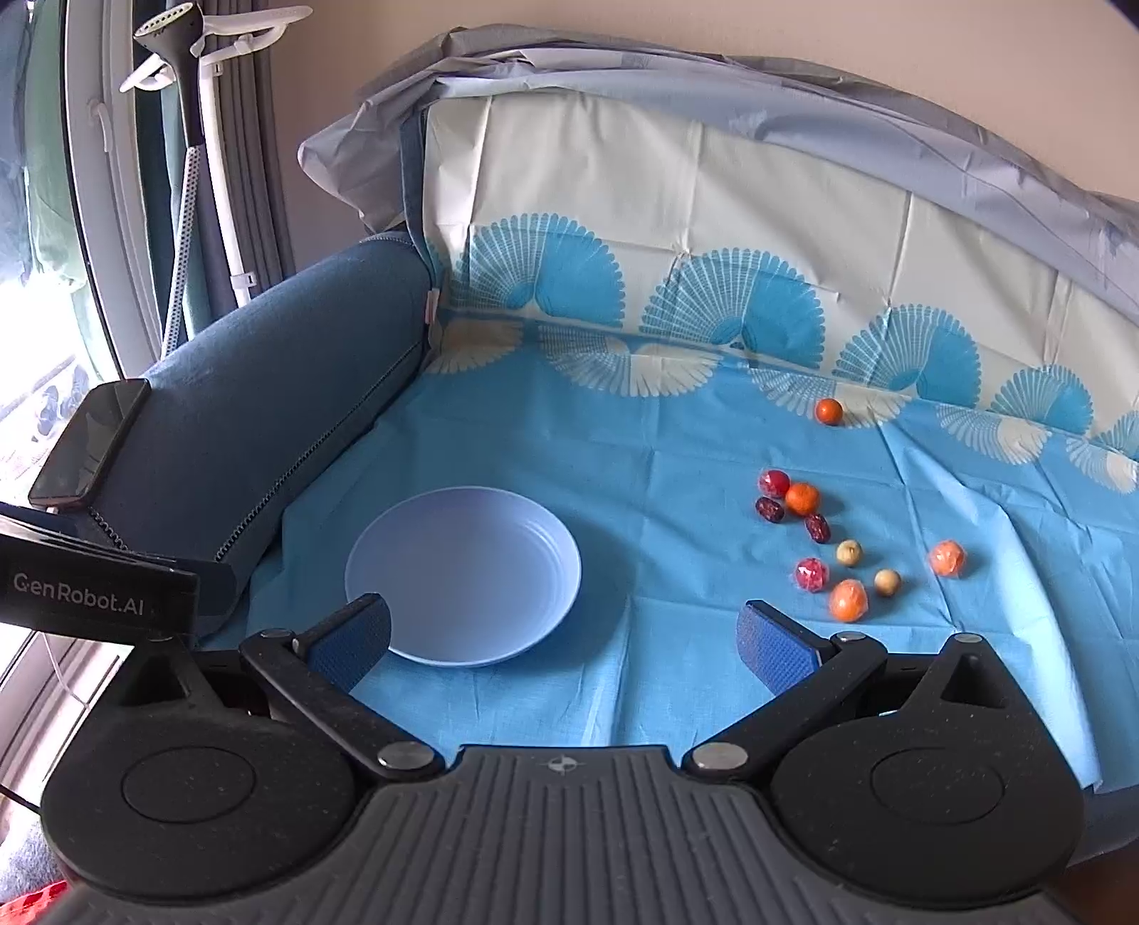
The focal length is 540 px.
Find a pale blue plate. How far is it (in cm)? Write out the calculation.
Position in the image: (476, 573)
Opposite edges: (344, 576), (580, 576)
Size in pixels = 580 − 344 = 236 px
Physical size ≈ 19.3 cm
Distance from the camera = focal length × physical size / size in pixels = 540 × 19.3 / 236 = 44.2 cm
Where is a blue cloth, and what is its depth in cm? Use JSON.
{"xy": [650, 483], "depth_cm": 55.0}
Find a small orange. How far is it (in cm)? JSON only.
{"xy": [801, 499], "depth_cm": 50.5}
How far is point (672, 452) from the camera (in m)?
0.592
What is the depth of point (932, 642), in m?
0.379
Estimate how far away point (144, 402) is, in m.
0.357
